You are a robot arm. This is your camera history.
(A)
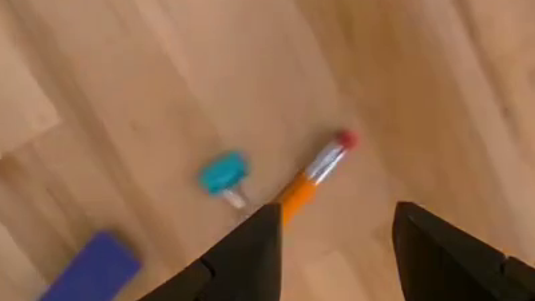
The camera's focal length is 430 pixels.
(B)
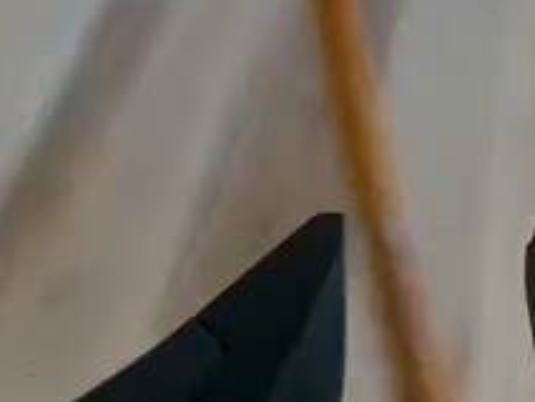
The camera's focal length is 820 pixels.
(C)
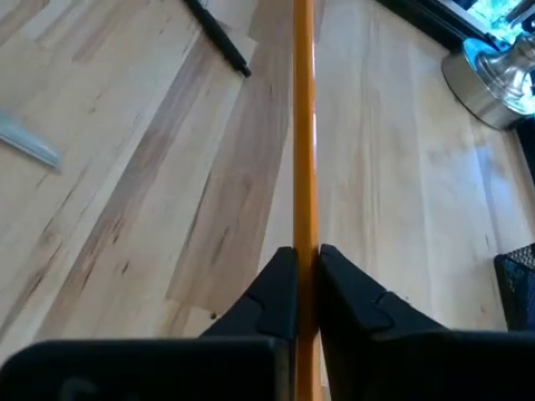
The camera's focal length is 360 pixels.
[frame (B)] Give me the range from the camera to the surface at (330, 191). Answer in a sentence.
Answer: Its depth is about 23.5 centimetres.
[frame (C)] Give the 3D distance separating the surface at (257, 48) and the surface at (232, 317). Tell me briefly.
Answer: Roughly 28.0 centimetres in a straight line.
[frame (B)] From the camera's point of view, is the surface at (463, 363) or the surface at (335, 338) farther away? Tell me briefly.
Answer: The surface at (463, 363), I'd say.
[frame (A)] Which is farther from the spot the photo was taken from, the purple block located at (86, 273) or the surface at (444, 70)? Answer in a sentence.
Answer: It would be the purple block located at (86, 273).
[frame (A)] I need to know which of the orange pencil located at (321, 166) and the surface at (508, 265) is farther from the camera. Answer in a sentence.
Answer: The orange pencil located at (321, 166) sits farther back.
